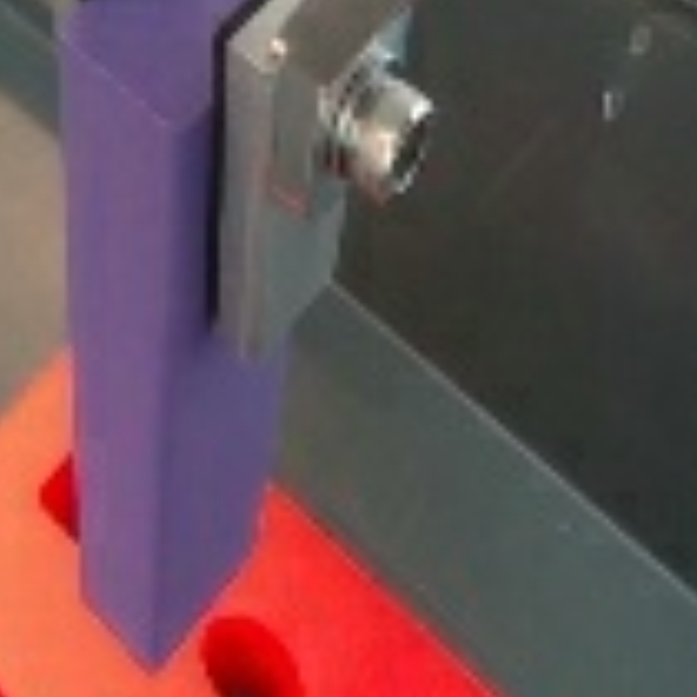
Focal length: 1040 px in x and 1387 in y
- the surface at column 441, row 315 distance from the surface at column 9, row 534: 20.2 centimeters
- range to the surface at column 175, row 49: 12.9 centimeters
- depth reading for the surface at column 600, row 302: 42.5 centimeters
